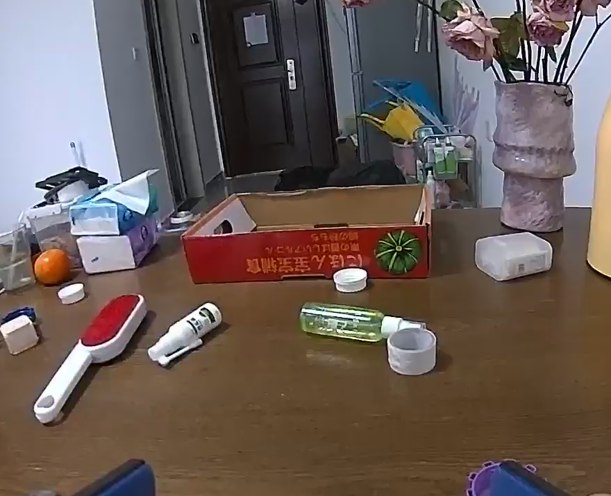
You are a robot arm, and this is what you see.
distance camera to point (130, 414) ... 452 millimetres
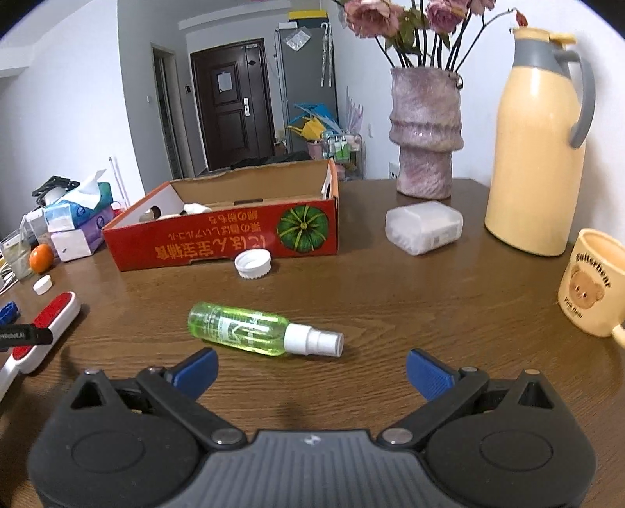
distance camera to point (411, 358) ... 128 millimetres
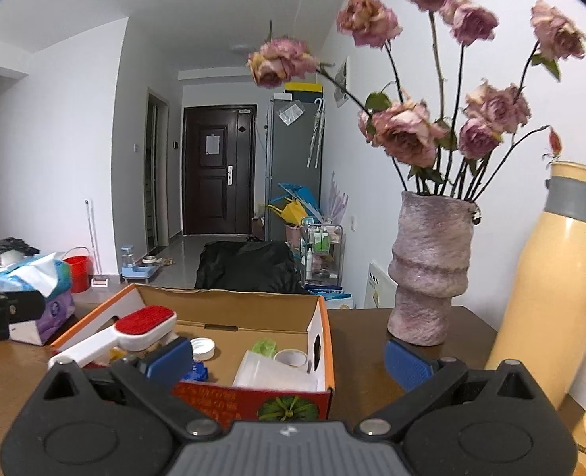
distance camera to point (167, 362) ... 98 millimetres
